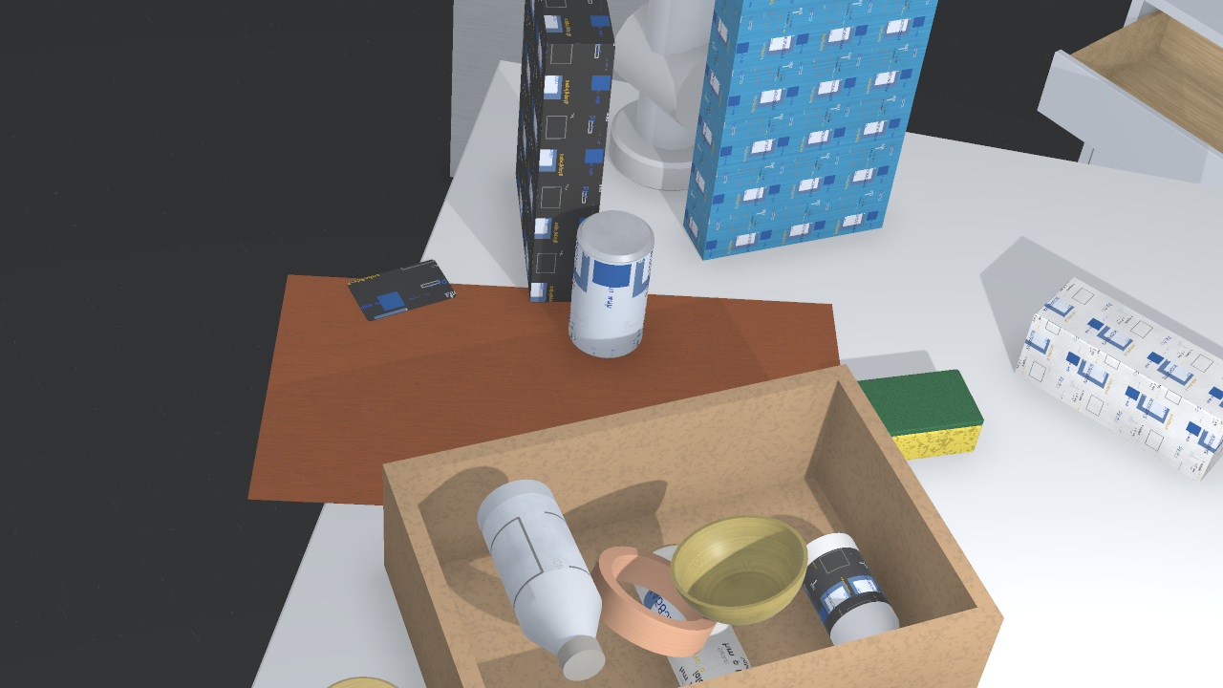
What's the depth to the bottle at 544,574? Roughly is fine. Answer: Around 1.2 m
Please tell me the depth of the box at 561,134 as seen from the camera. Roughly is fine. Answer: Around 1.5 m
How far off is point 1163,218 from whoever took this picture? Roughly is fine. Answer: Around 1.8 m
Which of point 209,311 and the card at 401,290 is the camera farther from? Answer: Point 209,311
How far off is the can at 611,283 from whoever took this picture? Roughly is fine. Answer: Around 1.5 m
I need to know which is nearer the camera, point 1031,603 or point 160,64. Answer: Point 1031,603
